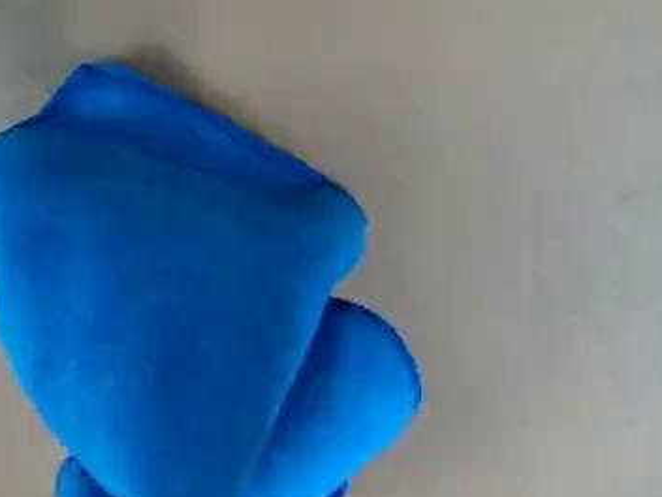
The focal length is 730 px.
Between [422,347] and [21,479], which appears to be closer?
[422,347]

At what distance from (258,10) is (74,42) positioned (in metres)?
0.063

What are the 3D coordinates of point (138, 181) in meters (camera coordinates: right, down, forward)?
(-0.052, -0.018, 0.194)

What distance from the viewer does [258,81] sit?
24.2 cm

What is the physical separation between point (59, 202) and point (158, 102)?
57 millimetres

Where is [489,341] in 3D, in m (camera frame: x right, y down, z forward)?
(0.055, 0.033, 0.264)

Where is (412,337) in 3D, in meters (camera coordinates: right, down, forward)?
(0.029, 0.032, 0.265)

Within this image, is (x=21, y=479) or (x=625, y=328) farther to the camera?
(x=21, y=479)

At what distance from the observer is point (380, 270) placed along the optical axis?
10.18 inches

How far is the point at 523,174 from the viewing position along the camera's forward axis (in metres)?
0.247

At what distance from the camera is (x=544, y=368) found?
0.873ft

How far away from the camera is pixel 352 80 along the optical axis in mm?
241

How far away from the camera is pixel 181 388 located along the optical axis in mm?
148

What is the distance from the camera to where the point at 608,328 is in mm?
261

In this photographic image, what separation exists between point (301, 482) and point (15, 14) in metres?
0.183

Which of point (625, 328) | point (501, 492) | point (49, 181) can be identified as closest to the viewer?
point (49, 181)

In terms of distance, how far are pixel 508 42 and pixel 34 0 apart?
0.503 ft

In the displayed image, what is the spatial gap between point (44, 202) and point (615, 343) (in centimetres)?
19.4

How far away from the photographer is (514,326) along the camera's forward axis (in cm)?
26.2

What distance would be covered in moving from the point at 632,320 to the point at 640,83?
3.07 inches

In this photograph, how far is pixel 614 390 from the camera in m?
0.267

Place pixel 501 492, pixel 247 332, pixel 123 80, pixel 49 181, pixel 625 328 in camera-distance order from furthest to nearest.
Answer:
pixel 501 492 > pixel 625 328 > pixel 123 80 > pixel 49 181 > pixel 247 332
